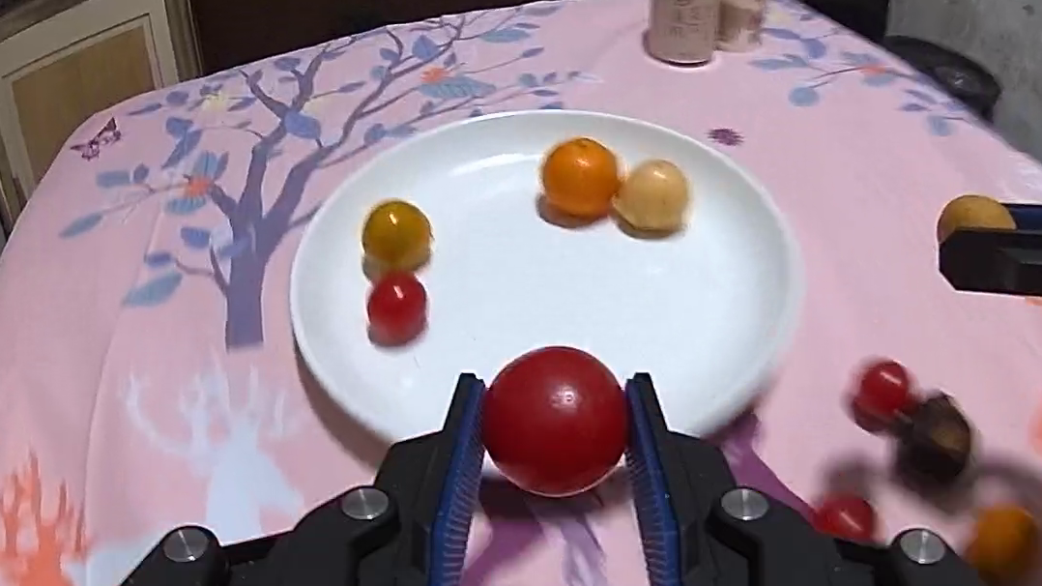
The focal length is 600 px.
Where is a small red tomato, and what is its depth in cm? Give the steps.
Position in the image: (396, 305)
Edge pixels: (396, 272), (396, 345)
Span in pixels = 345 − 272 = 73 px
True span ≈ 3.5 cm
Depth = focal length × true span ÷ span in pixels = 600 × 3.5 ÷ 73 = 28.8 cm
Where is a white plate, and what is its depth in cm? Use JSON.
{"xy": [697, 309], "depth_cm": 29.7}
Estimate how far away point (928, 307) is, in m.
0.298
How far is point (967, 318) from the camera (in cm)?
28.9
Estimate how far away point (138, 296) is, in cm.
30.9
